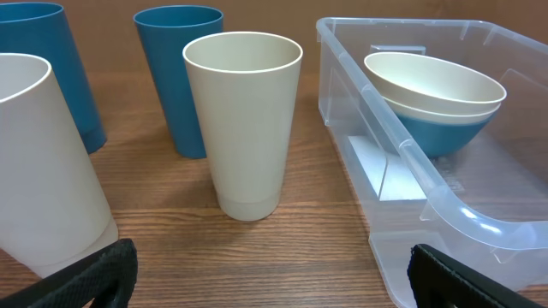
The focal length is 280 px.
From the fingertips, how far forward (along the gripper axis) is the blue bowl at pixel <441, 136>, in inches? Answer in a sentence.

The blue bowl at pixel <441, 136> lies ahead of the gripper tips, along the gripper axis, by 8.8 inches.

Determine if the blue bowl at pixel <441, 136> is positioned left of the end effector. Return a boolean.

False

